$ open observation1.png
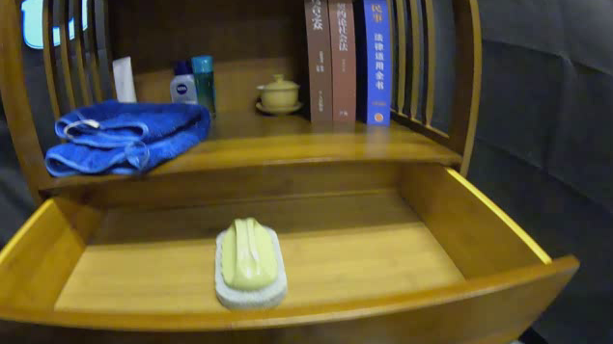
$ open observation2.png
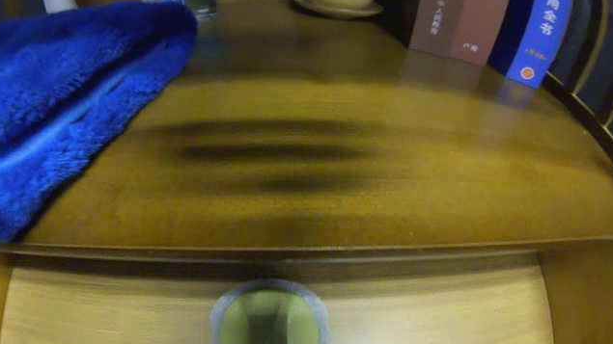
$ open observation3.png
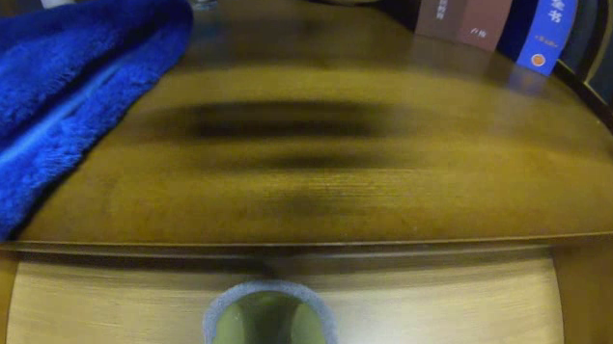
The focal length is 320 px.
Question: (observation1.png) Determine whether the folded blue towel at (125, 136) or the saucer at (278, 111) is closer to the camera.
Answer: the folded blue towel

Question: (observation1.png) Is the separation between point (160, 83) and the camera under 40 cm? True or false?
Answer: false

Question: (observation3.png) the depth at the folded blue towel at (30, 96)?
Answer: 9 cm

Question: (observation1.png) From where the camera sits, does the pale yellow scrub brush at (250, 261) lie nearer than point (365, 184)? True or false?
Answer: true

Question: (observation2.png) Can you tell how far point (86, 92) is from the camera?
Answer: 12 cm

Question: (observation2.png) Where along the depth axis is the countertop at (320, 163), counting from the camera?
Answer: 12 cm

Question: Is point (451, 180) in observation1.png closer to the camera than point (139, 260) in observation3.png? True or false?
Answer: false

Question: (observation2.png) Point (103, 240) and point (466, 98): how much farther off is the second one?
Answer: 8 cm

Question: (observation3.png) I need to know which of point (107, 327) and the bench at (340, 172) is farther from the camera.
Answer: point (107, 327)

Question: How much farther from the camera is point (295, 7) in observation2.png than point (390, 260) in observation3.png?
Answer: 8 cm

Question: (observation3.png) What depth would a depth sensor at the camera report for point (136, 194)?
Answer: 10 cm

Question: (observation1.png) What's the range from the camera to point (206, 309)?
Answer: 27 cm

